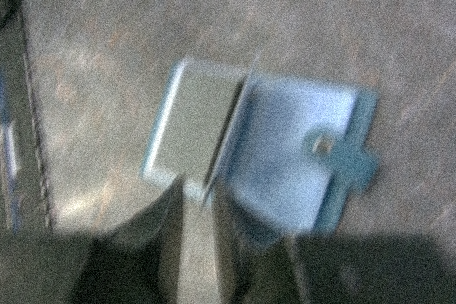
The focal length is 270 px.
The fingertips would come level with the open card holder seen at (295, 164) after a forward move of 23 mm.
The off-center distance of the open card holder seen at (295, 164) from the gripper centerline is 62 mm right.
